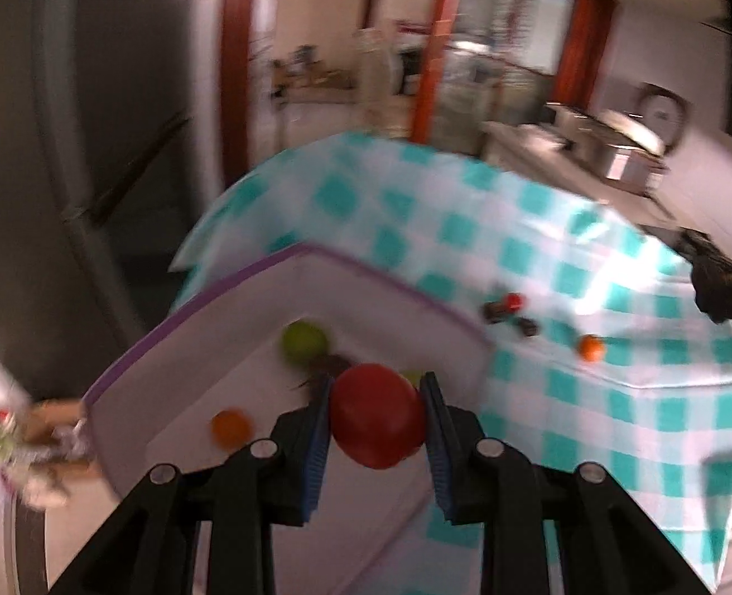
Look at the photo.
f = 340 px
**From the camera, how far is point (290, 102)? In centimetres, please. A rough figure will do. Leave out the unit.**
411

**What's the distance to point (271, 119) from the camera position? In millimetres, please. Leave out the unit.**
3426

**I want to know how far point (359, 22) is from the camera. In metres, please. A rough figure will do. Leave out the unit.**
4.26

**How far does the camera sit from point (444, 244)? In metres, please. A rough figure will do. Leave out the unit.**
0.56

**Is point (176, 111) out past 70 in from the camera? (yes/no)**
No.

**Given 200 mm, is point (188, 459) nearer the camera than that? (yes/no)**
No.

